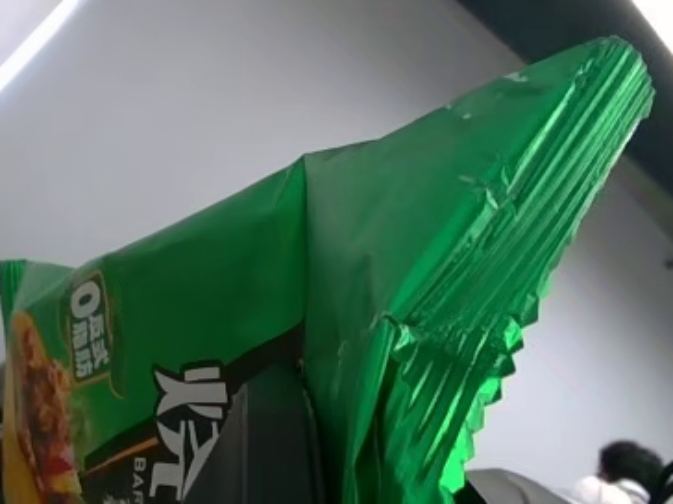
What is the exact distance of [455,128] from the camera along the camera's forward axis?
0.303ft

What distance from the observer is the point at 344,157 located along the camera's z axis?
0.11m

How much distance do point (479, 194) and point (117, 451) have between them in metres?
0.09

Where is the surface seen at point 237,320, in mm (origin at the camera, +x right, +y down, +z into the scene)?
(-16, 11, 115)

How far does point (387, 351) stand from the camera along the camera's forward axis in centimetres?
7.0

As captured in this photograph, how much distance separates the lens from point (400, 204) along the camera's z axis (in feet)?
0.28

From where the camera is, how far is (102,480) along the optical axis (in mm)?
133

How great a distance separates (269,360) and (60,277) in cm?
7.0

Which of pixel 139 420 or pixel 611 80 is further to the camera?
pixel 139 420

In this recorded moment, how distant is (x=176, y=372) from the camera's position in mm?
120

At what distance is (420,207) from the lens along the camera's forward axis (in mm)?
82

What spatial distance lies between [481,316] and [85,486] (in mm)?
98

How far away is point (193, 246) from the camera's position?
4.88 inches

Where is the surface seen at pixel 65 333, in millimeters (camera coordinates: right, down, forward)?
(-55, 16, 142)

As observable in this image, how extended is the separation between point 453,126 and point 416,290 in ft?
0.09

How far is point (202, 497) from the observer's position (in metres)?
0.07

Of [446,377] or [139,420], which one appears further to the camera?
[139,420]

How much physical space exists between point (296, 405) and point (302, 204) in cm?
4.5

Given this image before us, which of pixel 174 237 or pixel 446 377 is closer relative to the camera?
pixel 446 377

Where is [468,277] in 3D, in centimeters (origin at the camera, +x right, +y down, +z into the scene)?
(1.3, 0.3, 7.5)
